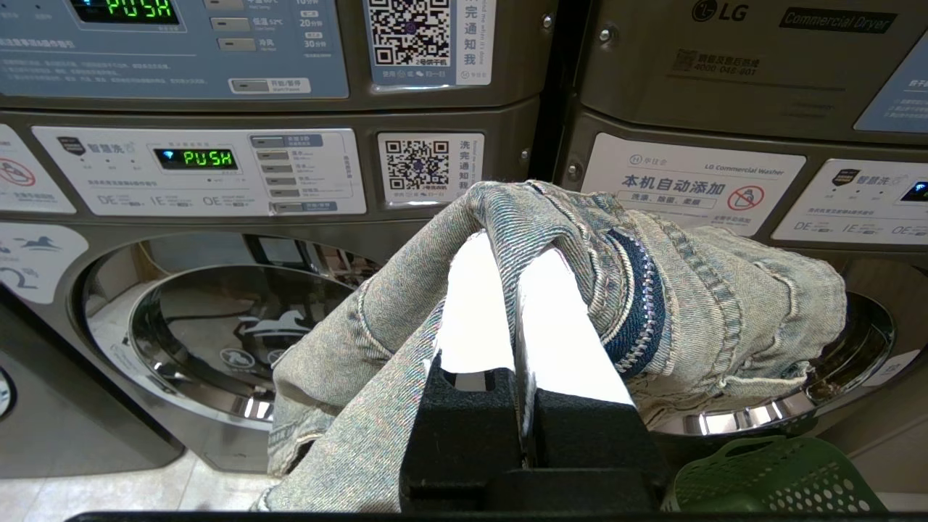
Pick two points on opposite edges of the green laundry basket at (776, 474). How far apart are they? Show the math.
True size ≈ 35.9 cm
Endpoints: (677, 473), (861, 475)
Apparent size = √((861 − 677)² + (475 − 473)²) = 184 px
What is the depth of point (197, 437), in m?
0.953
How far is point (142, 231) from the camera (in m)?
0.505
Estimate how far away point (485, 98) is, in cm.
41.3
